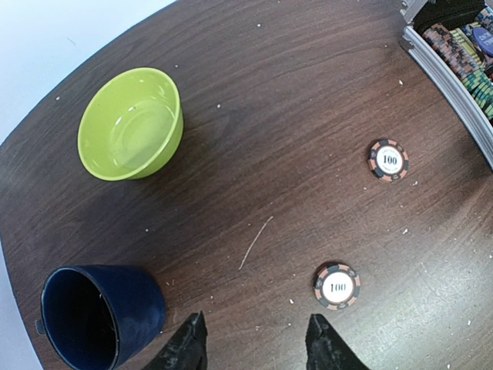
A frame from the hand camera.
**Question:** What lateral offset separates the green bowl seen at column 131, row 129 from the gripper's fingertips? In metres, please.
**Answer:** For the green bowl seen at column 131, row 129: 0.133 metres to the left.

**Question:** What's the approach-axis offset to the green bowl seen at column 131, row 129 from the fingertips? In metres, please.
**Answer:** 0.193 metres.

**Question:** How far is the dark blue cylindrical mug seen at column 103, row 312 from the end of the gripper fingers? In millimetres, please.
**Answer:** The fingertips are 211 millimetres from the dark blue cylindrical mug seen at column 103, row 312.

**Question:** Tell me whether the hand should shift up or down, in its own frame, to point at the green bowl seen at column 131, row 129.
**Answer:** To aim directly at the green bowl seen at column 131, row 129, the end effector must shift, in its own frame, up.

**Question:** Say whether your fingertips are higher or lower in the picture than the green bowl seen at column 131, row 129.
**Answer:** The fingertips are lower in the picture.

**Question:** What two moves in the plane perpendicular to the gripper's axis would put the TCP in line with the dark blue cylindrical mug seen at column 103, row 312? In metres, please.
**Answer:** To line the gripper up with the dark blue cylindrical mug seen at column 103, row 312 in its own frame, it should move 0.156 metres to the left and 0.115 metres down.

